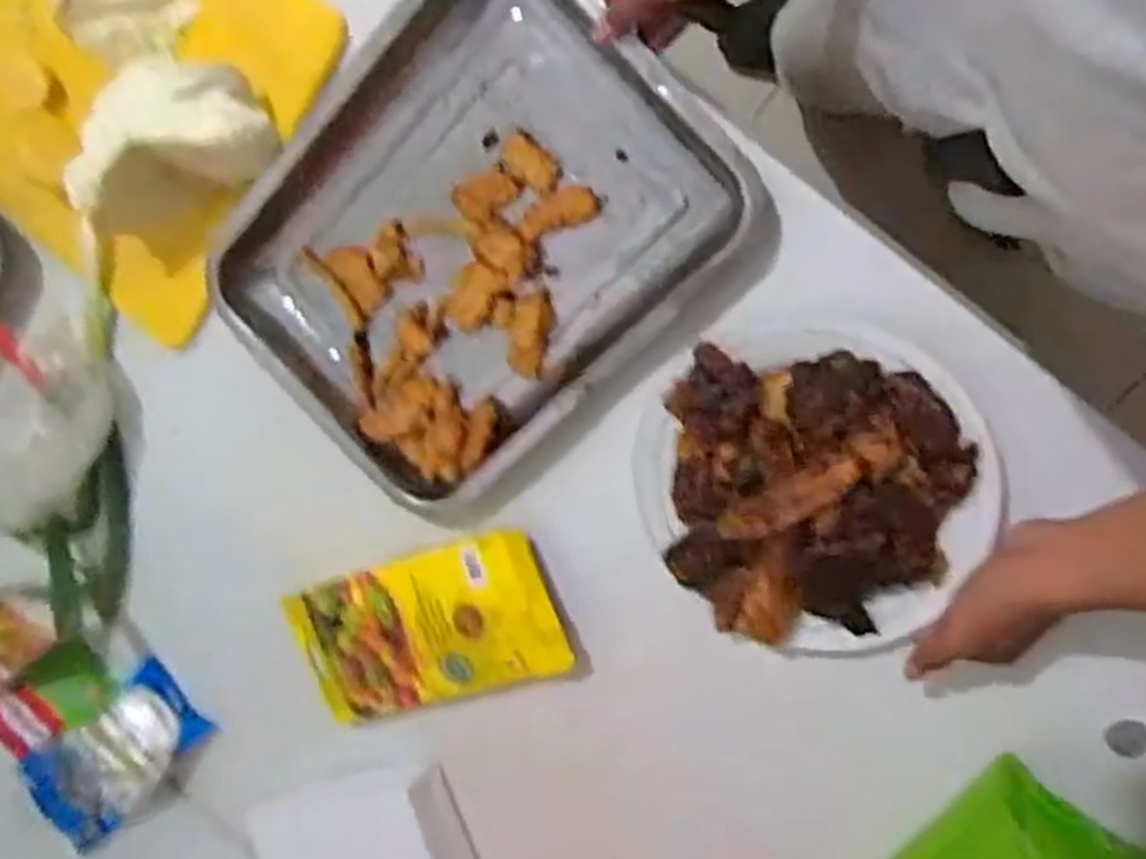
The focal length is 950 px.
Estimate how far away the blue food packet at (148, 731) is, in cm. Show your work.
Endpoints: (43, 816), (189, 698)
True size: about 15.6 cm
Size in the image = sqrt((189 - 43)^2 + (816 - 698)^2) = 188 px
Depth = focal length * true size / size in the image = 950 * 15.6 / 188 = 78.8 cm
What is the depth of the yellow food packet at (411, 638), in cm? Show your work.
Endpoints: (309, 666), (552, 590)
True size: about 19.2 cm
Size in the image = sqrt((552 - 309)^2 + (666 - 590)^2) = 255 px
Depth = focal length * true size / size in the image = 950 * 19.2 / 255 = 71.5 cm
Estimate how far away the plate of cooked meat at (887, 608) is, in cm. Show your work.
Endpoints: (635, 487), (1006, 487)
True size: about 23.0 cm
Size in the image = 1006 - 635 = 371 px
Depth = focal length * true size / size in the image = 950 * 23.0 / 371 = 58.9 cm
